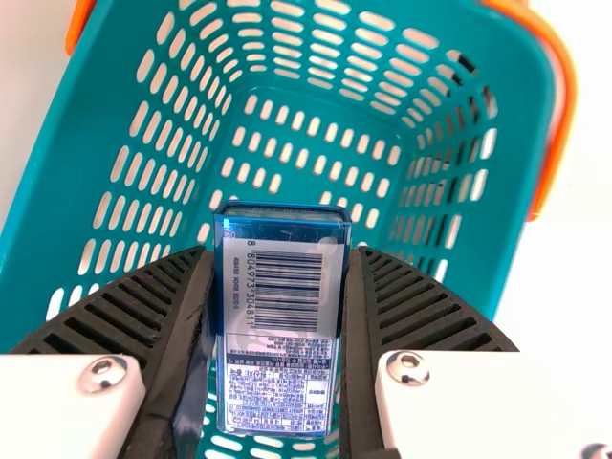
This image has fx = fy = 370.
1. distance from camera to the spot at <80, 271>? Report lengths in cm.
25.3 cm
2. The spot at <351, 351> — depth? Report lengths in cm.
7.8 cm
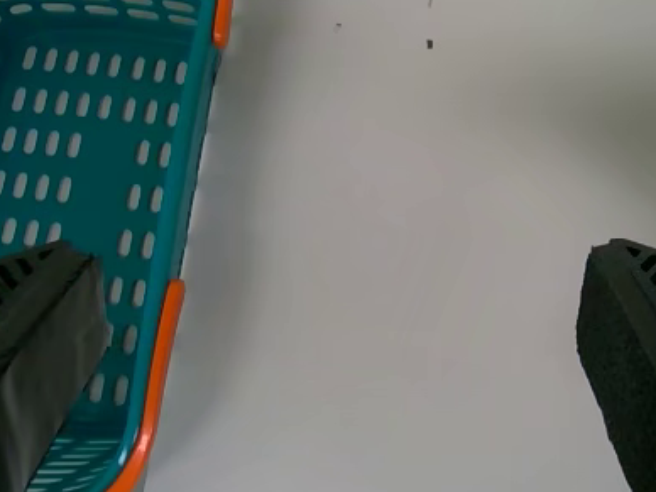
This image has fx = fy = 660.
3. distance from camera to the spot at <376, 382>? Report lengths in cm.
37.0 cm
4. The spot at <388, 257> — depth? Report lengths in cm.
38.2 cm
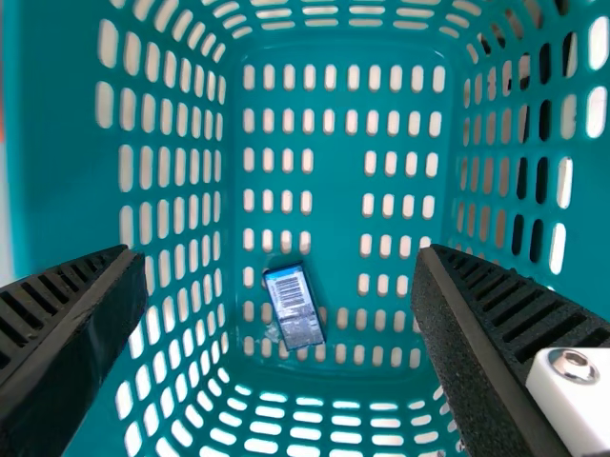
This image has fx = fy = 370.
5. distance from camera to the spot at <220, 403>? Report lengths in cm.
32.1 cm
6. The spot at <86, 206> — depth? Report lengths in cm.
17.9 cm
